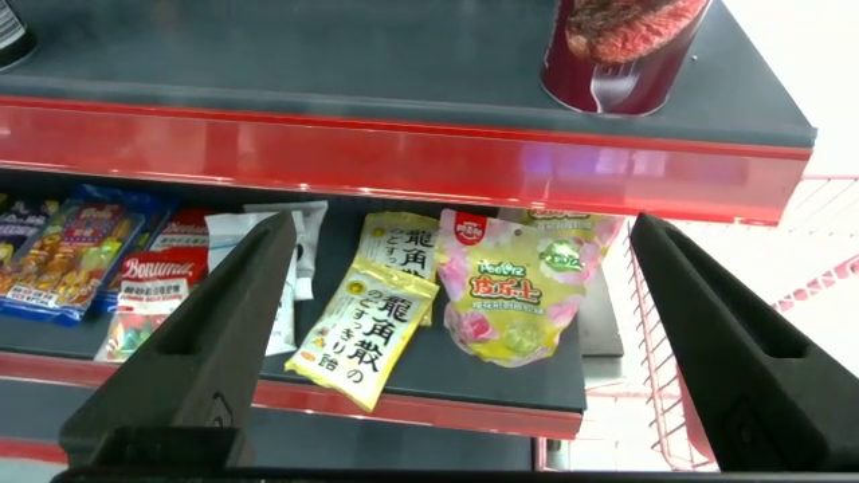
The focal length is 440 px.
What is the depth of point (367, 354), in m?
0.55
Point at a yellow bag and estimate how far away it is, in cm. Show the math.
Pixel: (346, 354)
Edges: (329, 387), (393, 270)
Size in pixels = √((393 - 329)² + (387 - 270)²) = 133 px
Actual size ≈ 18.3 cm
Distance = focal length × actual size / size in pixels = 440 × 18.3 / 133 = 60.5 cm
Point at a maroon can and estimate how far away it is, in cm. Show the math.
Pixel: (622, 39)
Edges: (545, 57), (685, 57)
Size in pixels = 685 - 545 = 140 px
Actual size ≈ 6.3 cm
Distance = focal length × actual size / size in pixels = 440 × 6.3 / 140 = 19.8 cm
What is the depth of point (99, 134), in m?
0.25
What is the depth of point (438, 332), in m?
0.60
